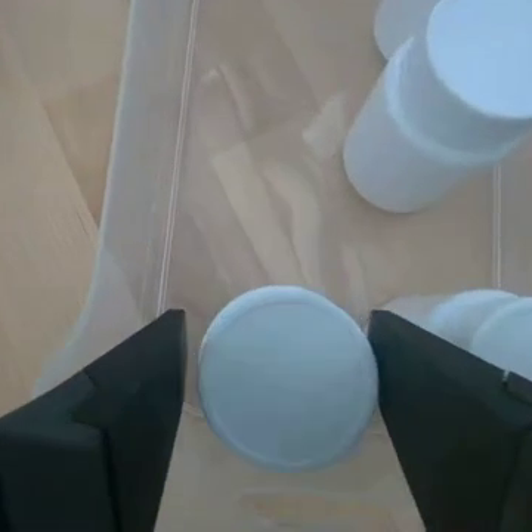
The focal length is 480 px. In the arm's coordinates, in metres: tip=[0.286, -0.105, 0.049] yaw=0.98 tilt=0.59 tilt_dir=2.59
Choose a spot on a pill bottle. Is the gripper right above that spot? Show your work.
Pill bottle: at (285, 376)
Going straight down, the gripper lands at: (274, 348)
Offset right in the picture ≈ 0.000 m
Offset up in the picture ≈ -0.006 m
Picture right, in the arm's axes = (cos(yaw), sin(yaw)) = (cos(0.98), sin(0.98)) = (0.557, 0.830)
Picture up, in the arm's axes = (-sin(yaw), cos(yaw)) = (-0.830, 0.557)
Move = offset right × picture right + offset up × picture up = 0.000 × (0.557, 0.830) + (-0.006) × (-0.830, 0.557) = (0.005, -0.003) m
Target = tip + move = (0.286, -0.105) + (0.005, -0.003) = (0.291, -0.108) m
Length of the move = √(0.005² + (-0.003)²) = 0.006 m
Lined up (within 0.02 m)? 0.006 < 0.02, so yes
